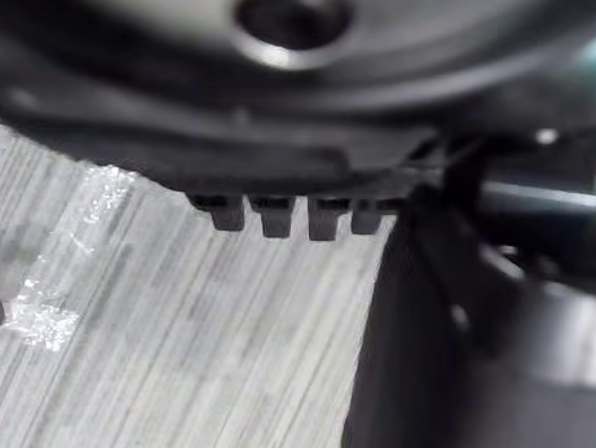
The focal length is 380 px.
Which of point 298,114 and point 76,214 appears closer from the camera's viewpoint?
point 298,114

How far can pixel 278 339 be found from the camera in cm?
75.4

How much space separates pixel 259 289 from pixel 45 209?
348mm

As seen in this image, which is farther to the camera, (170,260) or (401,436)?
(170,260)

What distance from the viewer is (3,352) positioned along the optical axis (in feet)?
1.856

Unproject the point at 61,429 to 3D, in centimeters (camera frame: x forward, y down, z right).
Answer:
(62.2, 33.2, -38.3)

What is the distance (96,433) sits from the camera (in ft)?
2.123

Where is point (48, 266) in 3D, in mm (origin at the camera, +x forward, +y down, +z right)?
(561, 61, -357)

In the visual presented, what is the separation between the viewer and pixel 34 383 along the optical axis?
59.1cm

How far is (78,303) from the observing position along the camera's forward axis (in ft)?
1.924

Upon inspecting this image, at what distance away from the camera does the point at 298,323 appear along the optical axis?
30.10 inches

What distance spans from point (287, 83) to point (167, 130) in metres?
0.017

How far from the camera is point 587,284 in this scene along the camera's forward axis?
45 mm

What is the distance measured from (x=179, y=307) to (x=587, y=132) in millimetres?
663

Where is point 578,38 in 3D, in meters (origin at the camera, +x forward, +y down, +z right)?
(0.040, -0.019, 0.029)

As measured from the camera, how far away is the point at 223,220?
0.431ft

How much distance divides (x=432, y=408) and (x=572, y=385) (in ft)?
0.060

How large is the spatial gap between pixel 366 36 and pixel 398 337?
4.5cm

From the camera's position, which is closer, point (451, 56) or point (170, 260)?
point (451, 56)

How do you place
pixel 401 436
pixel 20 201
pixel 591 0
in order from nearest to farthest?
pixel 591 0 < pixel 401 436 < pixel 20 201

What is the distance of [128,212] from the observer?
58.3 centimetres

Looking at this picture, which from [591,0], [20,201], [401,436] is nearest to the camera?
[591,0]

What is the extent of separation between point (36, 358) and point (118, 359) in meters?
0.111
